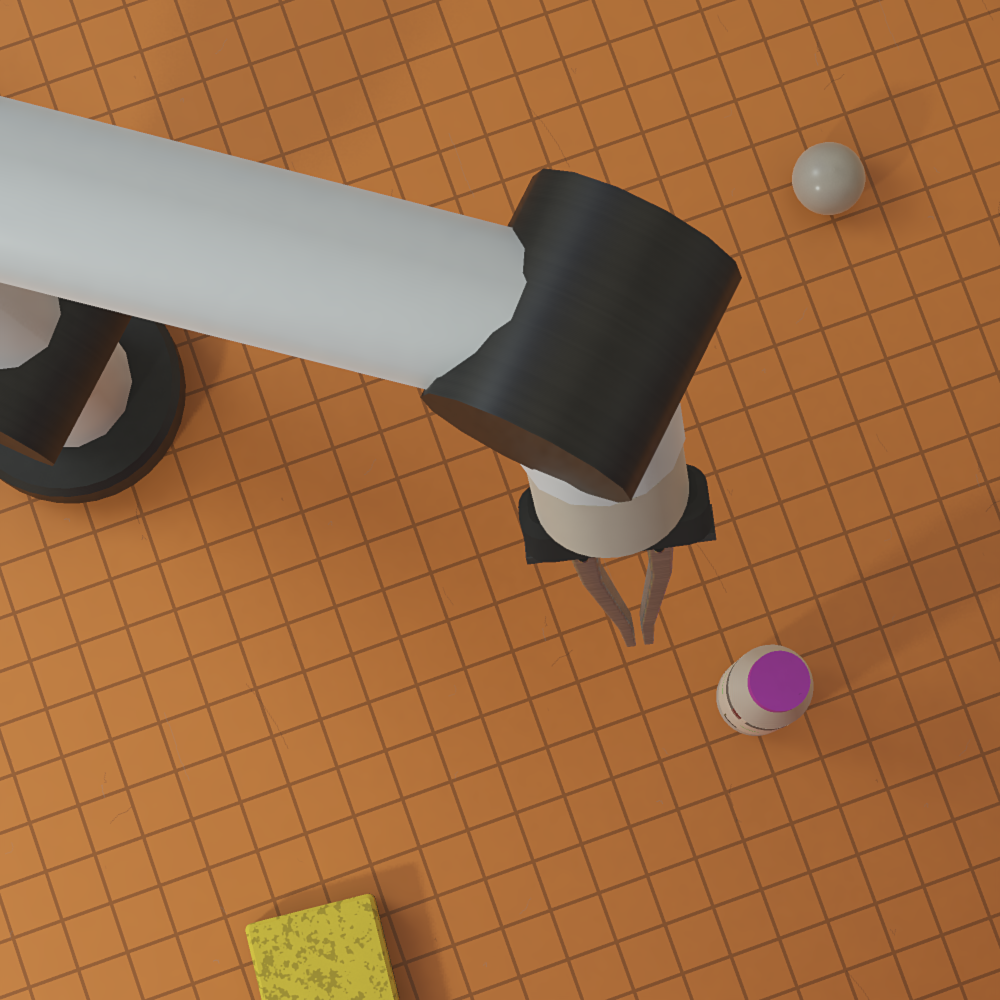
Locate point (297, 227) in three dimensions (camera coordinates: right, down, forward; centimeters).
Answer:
(-7.8, -10.5, 105.5)

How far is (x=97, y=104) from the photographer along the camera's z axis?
1516mm

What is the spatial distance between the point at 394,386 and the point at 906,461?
0.283m

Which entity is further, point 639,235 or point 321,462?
point 321,462

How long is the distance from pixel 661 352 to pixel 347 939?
1.592 ft

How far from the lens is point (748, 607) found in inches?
58.26

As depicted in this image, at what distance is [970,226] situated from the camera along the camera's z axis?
150.9 cm

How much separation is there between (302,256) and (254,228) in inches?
0.84

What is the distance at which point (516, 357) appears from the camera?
105.4cm

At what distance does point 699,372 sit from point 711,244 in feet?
1.412

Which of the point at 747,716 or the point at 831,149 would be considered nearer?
the point at 747,716

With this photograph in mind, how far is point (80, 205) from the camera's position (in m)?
1.046

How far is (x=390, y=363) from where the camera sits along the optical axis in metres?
1.072

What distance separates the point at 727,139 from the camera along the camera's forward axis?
1515 millimetres

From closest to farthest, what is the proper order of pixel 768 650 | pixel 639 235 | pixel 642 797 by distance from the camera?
pixel 639 235 → pixel 768 650 → pixel 642 797

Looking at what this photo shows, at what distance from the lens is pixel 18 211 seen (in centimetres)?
104.6

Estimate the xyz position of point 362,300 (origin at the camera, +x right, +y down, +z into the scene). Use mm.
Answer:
(-53, -77, 1057)
